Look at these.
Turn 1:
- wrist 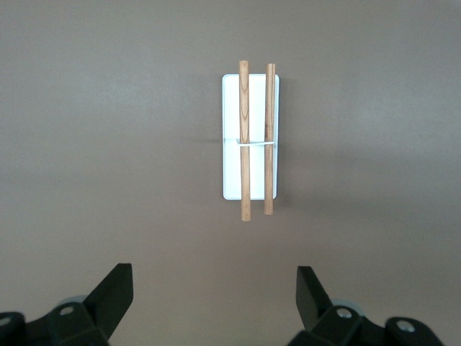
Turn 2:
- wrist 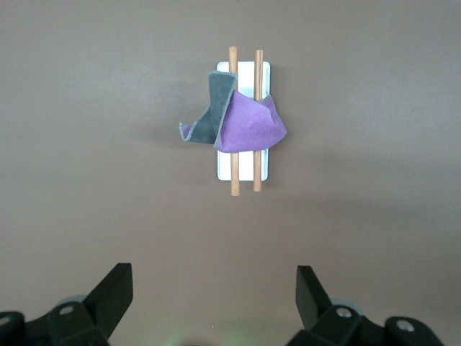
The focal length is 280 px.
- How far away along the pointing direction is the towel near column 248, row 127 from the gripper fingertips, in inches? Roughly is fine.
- 11 inches
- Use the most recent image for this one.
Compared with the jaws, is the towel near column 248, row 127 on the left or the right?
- right
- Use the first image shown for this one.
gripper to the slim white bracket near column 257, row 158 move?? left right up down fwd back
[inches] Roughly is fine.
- right: 2 inches, up: 2 inches and forward: 14 inches
